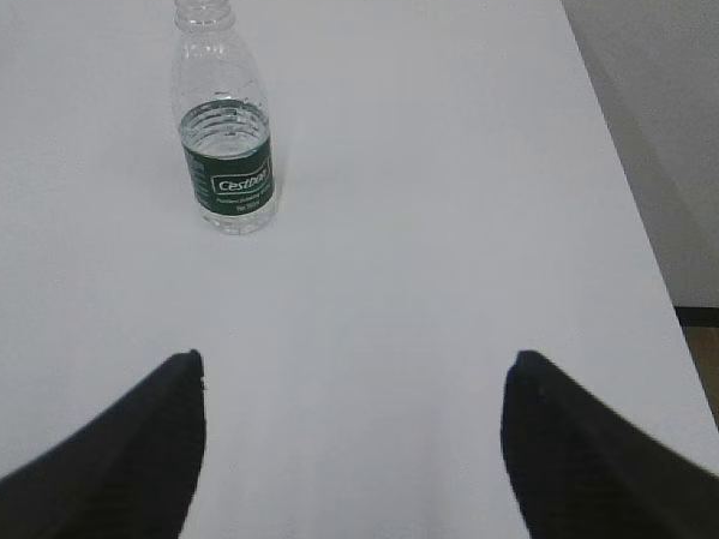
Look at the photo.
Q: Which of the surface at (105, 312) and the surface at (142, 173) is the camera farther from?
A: The surface at (142, 173)
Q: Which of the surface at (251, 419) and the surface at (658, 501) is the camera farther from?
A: The surface at (251, 419)
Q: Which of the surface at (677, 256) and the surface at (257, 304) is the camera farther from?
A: The surface at (677, 256)
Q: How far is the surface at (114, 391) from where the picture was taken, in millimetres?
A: Roughly 358 mm
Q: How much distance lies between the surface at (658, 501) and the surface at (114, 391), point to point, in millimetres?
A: Roughly 343 mm
